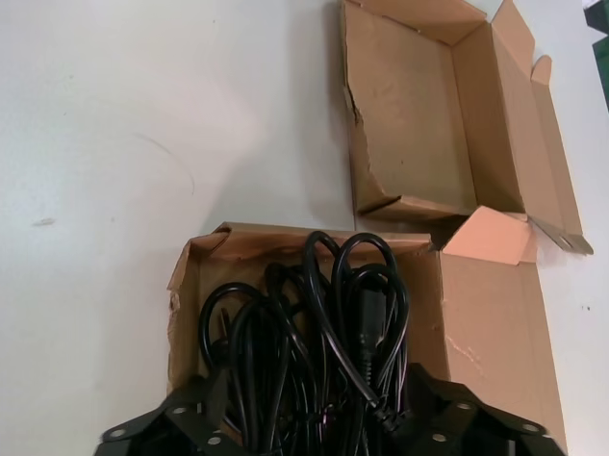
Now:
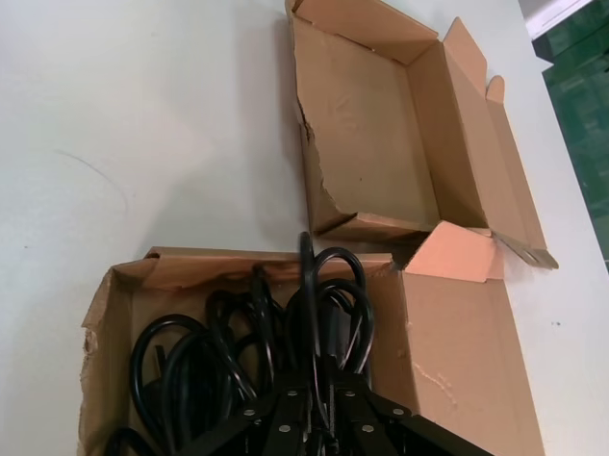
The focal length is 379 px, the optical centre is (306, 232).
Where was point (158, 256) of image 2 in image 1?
[229, 230]
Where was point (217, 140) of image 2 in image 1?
[271, 123]
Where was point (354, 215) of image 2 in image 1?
[398, 198]
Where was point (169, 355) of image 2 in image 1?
[235, 319]
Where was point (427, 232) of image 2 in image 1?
[465, 216]
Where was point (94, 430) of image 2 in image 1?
[178, 374]
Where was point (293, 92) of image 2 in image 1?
[341, 76]
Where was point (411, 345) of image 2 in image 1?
[445, 320]
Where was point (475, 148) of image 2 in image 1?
[517, 133]
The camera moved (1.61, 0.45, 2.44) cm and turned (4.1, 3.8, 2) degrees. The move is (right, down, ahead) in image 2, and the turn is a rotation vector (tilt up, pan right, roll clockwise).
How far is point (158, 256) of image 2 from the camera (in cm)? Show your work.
In image 1: (229, 230)
Lens distortion: small
Corrected for the turn = (229, 230) rotated by (-4.1, -3.8, -2) degrees = (203, 261)
Shift in x = 203 - 158 = 45 px
Pixels from centre = 203 - 306 = -103 px
Depth = (focal length * move right - pixels from centre * move ahead) / shift = (379 * 1.61 - (-103) * 2.44) / 45 = (610.19 - (-251.32)) / 45 = 861.51 / 45 = 19.1 cm
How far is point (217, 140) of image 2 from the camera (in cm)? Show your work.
In image 1: (271, 123)
Lens distortion: small
Corrected for the turn = (271, 123) rotated by (-4.1, -3.8, -2) degrees = (243, 153)
Shift in x = 243 - 217 = 26 px
Pixels from centre = 243 - 306 = -63 px
Depth = (focal length * move right - pixels from centre * move ahead) / shift = (379 * 1.61 - (-63) * 2.44) / 26 = (610.19 - (-153.72)) / 26 = 763.91 / 26 = 29.4 cm
